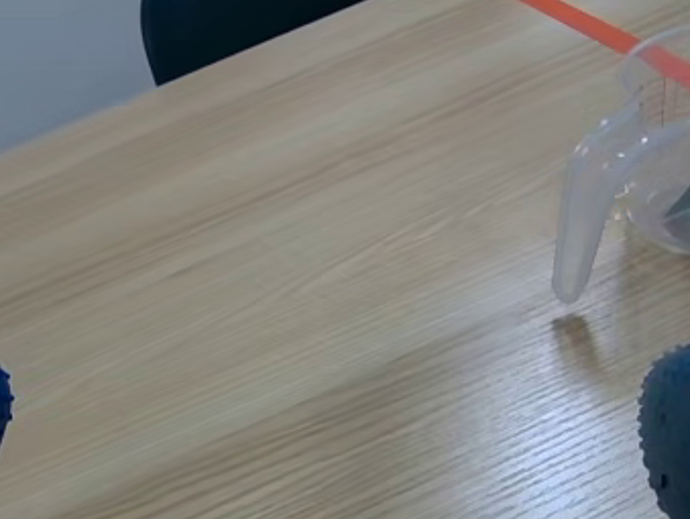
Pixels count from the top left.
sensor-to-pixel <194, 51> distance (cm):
71.4
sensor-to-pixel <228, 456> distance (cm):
38.4
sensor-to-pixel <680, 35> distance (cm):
42.4
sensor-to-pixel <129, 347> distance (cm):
45.6
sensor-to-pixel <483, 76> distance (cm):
60.0
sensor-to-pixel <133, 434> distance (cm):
40.5
